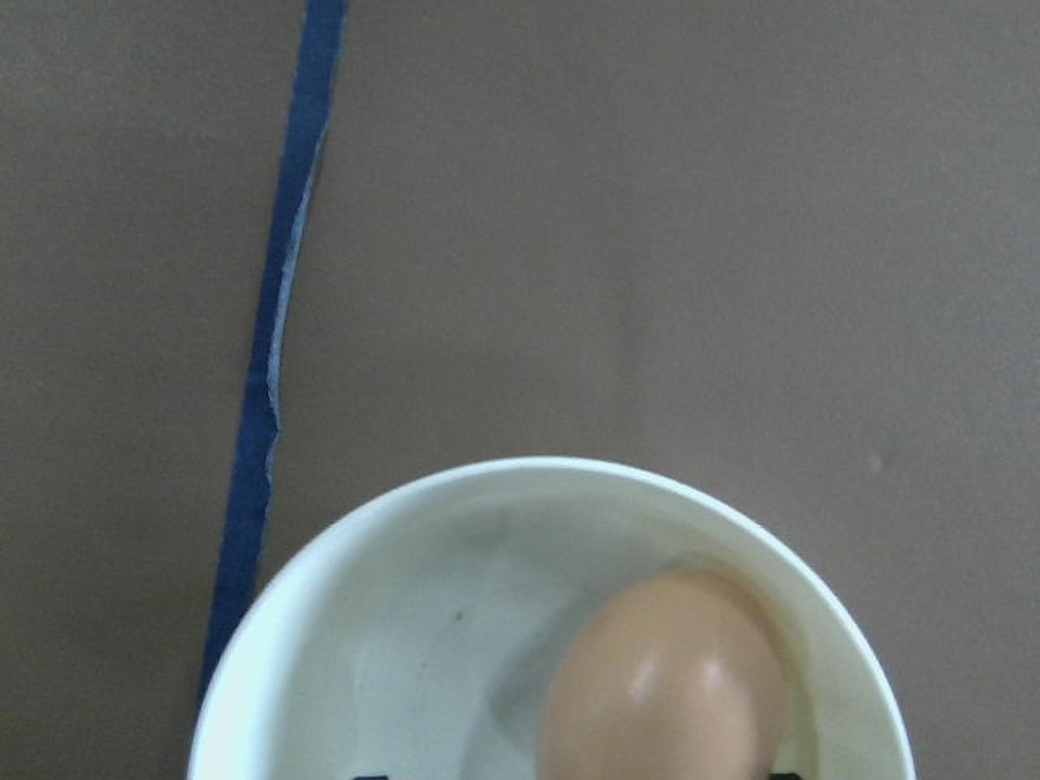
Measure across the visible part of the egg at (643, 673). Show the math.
Physical size: about 4.4 cm
Endpoints: (558, 673), (782, 673)
Size in pixels = 782 - 558 = 224 px
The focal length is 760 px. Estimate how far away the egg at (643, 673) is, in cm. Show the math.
Distance = focal length * physical size / size in pixels = 760 * 4.4 / 224 = 14.9 cm
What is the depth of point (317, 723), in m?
0.158
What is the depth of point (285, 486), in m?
0.178
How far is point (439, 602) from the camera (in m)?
0.167
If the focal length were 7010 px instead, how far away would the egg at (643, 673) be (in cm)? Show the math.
Distance = focal length * physical size / size in pixels = 7010 * 4.4 / 224 = 137.7 cm
